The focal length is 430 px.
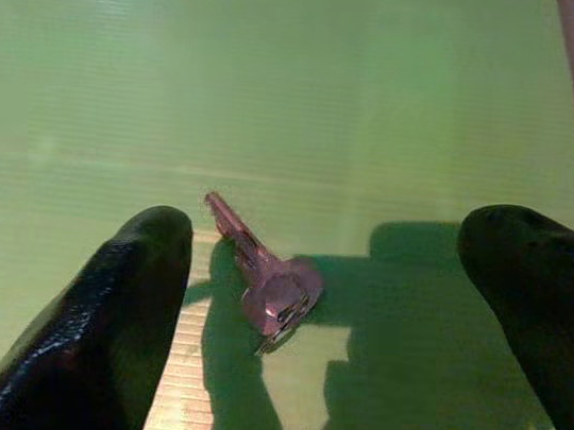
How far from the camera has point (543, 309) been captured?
73mm

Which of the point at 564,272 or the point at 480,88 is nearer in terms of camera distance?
the point at 564,272

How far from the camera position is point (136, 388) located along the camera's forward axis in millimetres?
72

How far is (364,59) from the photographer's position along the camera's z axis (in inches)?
6.02

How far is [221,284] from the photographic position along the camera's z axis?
12.7cm

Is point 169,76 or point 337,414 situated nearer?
point 337,414

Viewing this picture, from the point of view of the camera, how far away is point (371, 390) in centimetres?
11.3

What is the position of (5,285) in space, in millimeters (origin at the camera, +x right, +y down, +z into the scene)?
(-78, 19, 122)

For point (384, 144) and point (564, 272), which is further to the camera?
point (384, 144)

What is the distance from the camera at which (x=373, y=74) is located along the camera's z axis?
151mm

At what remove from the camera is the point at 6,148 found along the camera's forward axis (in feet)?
0.452

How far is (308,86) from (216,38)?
1.55 inches

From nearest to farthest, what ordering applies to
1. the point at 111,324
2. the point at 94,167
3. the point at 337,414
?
the point at 111,324
the point at 337,414
the point at 94,167

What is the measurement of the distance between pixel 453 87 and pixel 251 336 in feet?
0.355

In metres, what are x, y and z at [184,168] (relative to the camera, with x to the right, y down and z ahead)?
(-0.032, -0.015, 0.136)

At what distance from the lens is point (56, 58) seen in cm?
15.1

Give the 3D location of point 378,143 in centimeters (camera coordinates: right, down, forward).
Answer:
(3.1, -2.3, 14.1)

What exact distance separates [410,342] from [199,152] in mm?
85

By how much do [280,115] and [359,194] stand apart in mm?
39

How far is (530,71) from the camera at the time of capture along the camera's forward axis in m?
0.152

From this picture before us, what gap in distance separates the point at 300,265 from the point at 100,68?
99mm

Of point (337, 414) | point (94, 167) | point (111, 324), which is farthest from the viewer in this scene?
point (94, 167)

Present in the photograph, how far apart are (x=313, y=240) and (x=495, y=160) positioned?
6.7 centimetres
